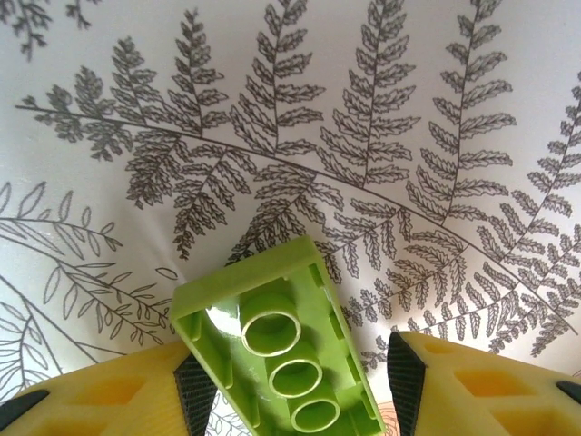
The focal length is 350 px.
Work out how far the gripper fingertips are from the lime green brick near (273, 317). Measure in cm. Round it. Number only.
2
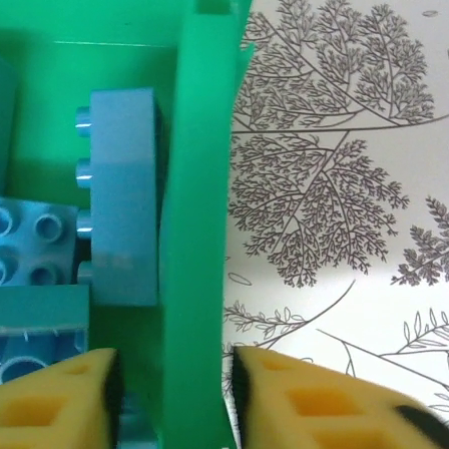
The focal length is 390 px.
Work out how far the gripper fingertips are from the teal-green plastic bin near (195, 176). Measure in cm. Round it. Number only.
5
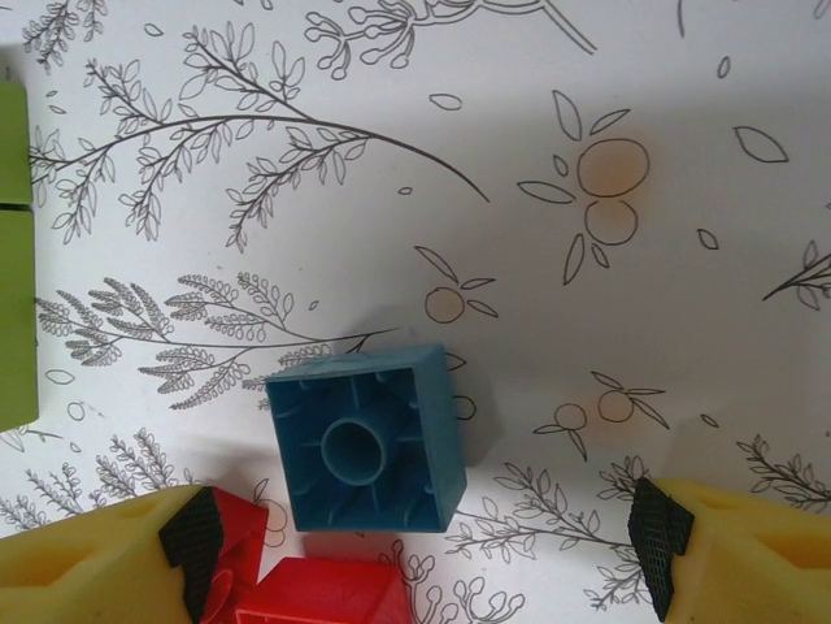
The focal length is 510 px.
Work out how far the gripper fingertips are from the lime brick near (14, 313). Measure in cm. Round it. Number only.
13
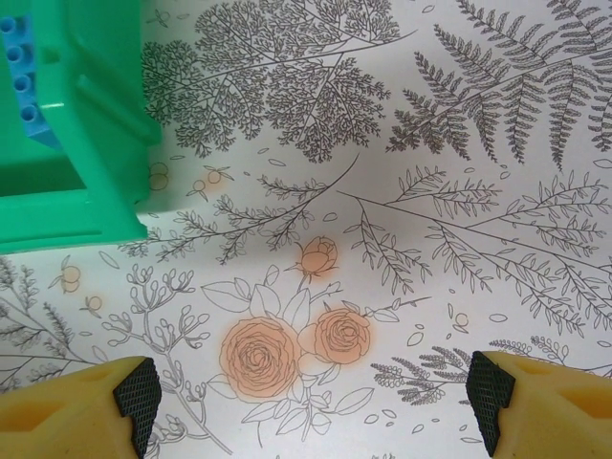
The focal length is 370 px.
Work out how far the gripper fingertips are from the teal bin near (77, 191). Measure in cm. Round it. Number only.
12
